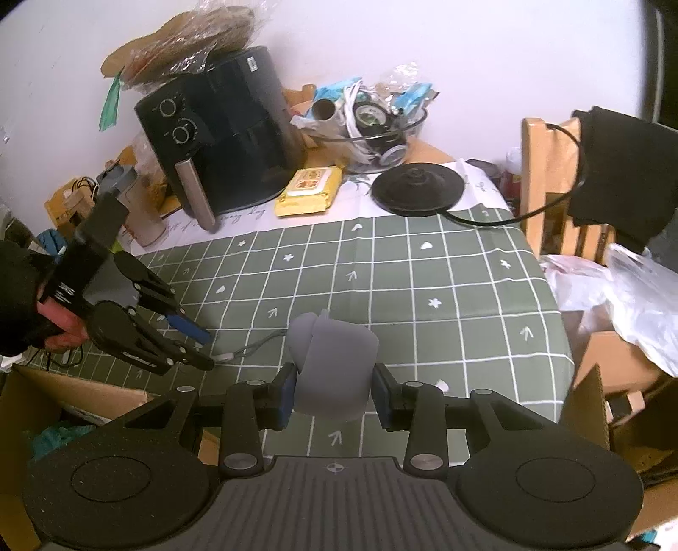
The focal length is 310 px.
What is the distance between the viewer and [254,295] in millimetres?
414

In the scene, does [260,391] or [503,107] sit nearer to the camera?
[260,391]

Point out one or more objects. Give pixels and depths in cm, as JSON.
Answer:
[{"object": "soft grey case", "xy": [335, 365], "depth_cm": 13.2}, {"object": "wooden chair", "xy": [551, 178], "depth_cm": 34.4}, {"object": "yellow wipes pack", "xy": [309, 191], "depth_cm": 48.8}, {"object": "black air fryer", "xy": [220, 136], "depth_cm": 45.2}]

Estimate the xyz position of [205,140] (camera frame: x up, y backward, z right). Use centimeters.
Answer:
(25.5, -45.0, -21.2)

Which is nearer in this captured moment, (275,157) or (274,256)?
(274,256)

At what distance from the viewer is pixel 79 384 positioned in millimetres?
162

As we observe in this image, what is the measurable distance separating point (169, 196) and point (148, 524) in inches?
34.37

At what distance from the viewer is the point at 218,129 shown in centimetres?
44.2

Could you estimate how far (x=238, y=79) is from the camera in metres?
0.405

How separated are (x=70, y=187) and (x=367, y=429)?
1534mm

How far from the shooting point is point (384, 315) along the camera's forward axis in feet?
1.129

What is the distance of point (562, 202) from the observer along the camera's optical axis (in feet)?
1.194

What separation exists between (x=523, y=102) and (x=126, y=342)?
0.919 m

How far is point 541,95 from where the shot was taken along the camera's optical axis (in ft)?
1.834

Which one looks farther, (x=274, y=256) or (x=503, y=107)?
(x=503, y=107)

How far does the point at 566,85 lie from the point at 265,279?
33.89 inches

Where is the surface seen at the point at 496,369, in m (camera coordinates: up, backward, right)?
(-0.071, -0.271, 0.155)

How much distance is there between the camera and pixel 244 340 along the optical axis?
368 millimetres
